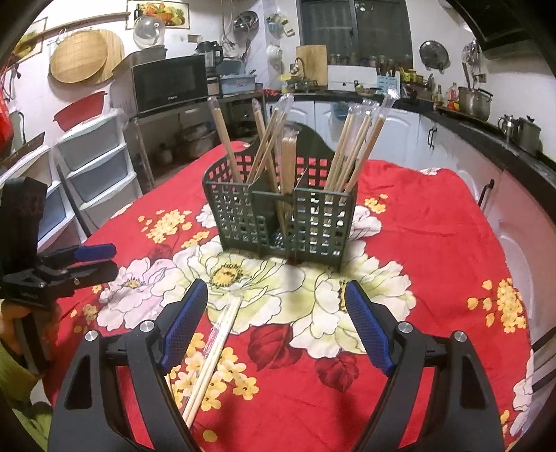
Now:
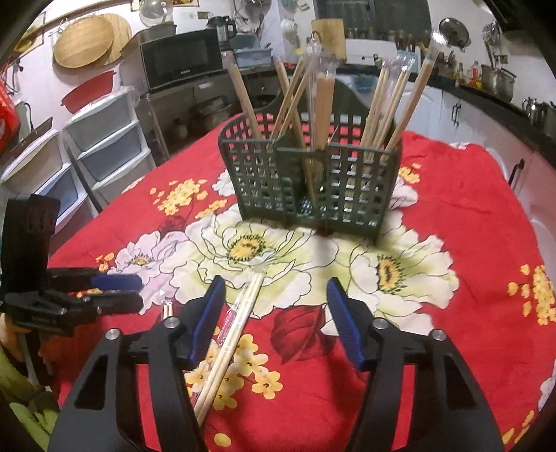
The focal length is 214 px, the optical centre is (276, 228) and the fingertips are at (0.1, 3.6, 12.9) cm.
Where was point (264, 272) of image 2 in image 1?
[242, 296]
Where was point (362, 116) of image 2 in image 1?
[328, 159]
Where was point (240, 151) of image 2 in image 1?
[221, 191]
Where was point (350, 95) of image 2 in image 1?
[318, 139]
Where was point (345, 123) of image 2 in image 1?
[313, 165]
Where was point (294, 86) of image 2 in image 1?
[269, 134]
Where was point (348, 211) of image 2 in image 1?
[313, 243]
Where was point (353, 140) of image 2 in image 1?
[320, 180]
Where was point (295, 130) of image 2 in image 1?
[269, 172]
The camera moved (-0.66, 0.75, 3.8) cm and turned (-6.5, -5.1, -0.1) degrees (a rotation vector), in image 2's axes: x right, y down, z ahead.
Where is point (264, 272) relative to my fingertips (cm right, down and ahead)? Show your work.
Same point in image 1: (242, 296)
Lens distortion: small
Corrected for the turn = (242, 296) rotated by (6.5, 5.1, 0.1) degrees = (262, 270)
Disparity in x = 262 - 264 = -2 px, too small to triangulate
Depth: about 20.3 cm
Right of the camera = (x - centre x) * depth / focal length = (264 - 276) * 20.3 / 214 = -1.1 cm
Down from the camera = (y - centre y) * depth / focal length = (272 - 228) * 20.3 / 214 = 4.2 cm
Offset = (right, down, depth) - fingertips = (-1.1, 4.2, 20.3) - (0.1, 3.6, 12.9) = (-1.2, 0.6, 7.4) cm
Between the fingers? no
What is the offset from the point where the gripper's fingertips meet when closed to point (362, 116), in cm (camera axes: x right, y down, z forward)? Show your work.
Same point in image 1: (328, 159)
Lens distortion: too large to triangulate
Depth: about 19.6 cm
Right of the camera: about 9.4 cm
Down from the camera: about -12.1 cm
Offset = (right, down, depth) - fingertips = (9.4, -12.1, 19.6) - (0.1, 3.6, 12.9) = (9.3, -15.7, 6.7) cm
Between the fingers? no
